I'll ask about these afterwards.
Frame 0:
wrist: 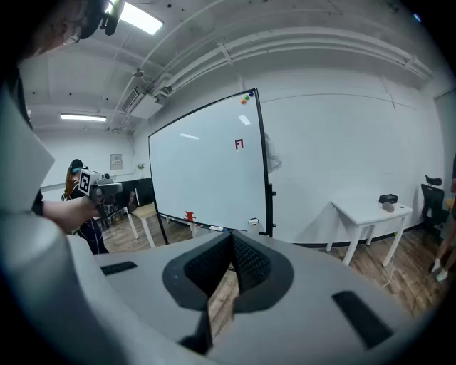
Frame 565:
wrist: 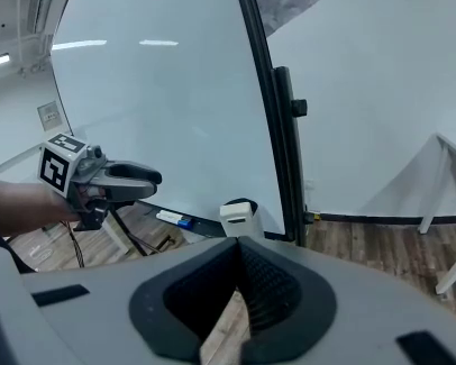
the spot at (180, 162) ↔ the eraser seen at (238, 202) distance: 17.4 cm.
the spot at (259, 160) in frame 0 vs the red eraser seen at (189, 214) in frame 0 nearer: The spot at (259, 160) in frame 0.
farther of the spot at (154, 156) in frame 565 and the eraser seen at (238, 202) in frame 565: The spot at (154, 156) in frame 565.
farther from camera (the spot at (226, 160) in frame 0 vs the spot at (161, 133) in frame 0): The spot at (161, 133) in frame 0.
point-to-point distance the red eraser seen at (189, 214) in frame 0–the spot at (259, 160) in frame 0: 73.9 cm.
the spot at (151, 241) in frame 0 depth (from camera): 133.1 cm.
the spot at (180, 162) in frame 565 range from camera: 39.1 cm.
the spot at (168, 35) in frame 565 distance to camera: 22.4 cm.
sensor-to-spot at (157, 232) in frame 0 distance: 207.2 cm.
